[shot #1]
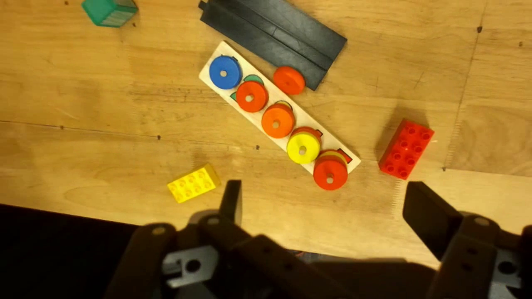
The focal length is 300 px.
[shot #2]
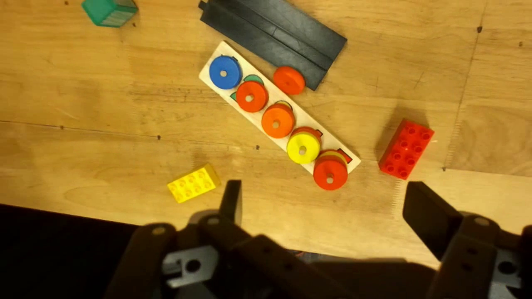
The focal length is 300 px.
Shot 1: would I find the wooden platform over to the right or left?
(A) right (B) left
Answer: (B) left
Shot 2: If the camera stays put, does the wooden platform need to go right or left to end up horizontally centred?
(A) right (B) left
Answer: (A) right
